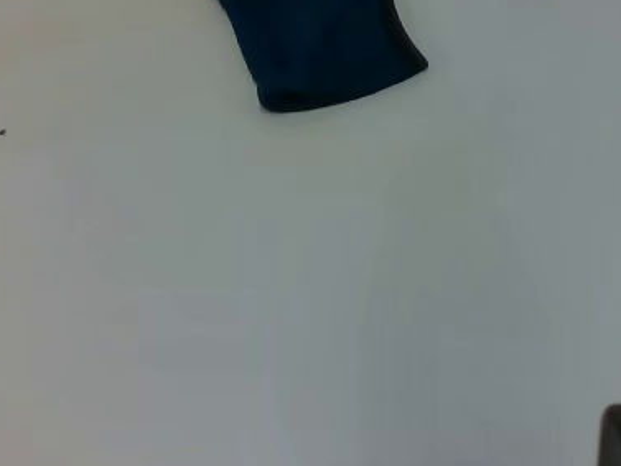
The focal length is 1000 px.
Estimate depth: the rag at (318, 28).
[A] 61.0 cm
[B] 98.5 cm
A
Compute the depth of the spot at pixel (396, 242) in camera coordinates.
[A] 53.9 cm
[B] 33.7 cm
A
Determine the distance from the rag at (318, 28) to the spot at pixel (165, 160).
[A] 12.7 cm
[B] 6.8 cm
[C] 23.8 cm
A
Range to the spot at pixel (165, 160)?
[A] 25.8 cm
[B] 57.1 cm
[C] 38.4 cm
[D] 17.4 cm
B
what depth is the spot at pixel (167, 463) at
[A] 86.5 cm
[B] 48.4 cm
B
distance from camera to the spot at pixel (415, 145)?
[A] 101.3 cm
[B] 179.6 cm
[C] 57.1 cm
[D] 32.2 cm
C
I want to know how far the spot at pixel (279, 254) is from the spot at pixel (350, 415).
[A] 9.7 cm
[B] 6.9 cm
A
